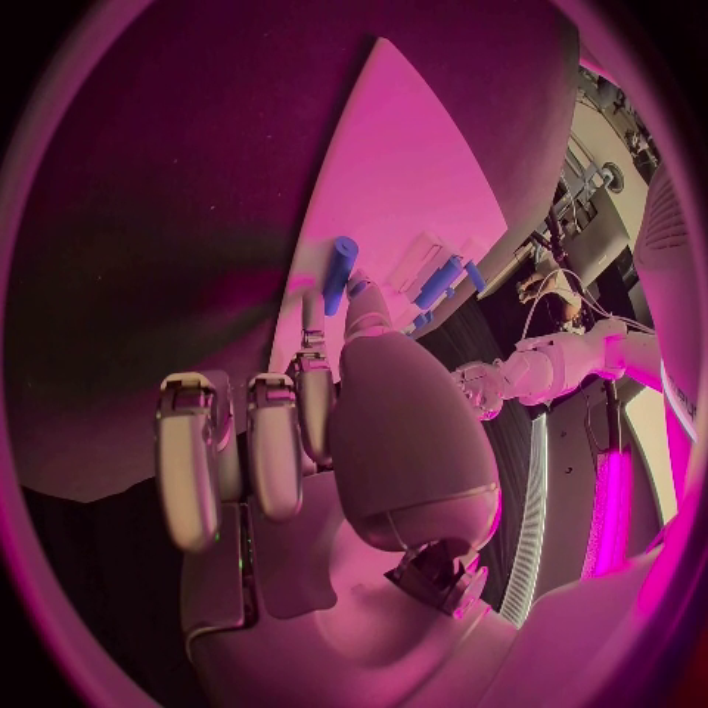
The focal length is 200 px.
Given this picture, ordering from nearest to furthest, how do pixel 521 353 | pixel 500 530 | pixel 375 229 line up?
pixel 375 229
pixel 521 353
pixel 500 530

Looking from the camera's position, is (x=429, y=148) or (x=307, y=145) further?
(x=429, y=148)

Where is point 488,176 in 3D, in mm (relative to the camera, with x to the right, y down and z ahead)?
(130, -132, 129)

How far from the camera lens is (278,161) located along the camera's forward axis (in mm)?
60

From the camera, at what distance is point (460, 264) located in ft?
0.60

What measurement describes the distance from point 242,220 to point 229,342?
0.08 m

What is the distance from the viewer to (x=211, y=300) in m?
0.09

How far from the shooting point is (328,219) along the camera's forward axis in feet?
0.31

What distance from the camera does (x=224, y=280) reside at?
0.09 meters

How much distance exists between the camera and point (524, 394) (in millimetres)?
288

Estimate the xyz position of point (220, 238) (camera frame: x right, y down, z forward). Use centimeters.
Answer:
(-5.6, -4.0, 7.0)

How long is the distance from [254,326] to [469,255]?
0.29 m

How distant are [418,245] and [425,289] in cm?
5.3

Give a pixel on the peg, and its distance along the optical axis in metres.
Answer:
[341,275], 0.118 metres

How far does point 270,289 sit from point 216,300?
0.03m

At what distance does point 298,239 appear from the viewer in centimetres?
9.5

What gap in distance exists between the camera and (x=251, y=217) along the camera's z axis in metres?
0.07

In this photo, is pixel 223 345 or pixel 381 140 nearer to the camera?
pixel 381 140
